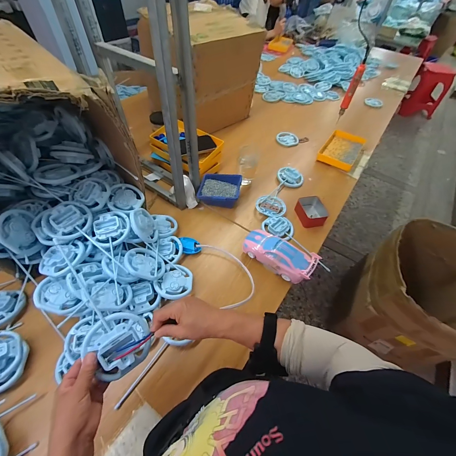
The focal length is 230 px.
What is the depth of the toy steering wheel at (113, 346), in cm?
39.3
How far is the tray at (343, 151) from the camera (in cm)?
97.8
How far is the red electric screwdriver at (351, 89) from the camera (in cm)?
93.6
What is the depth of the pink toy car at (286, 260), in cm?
65.3
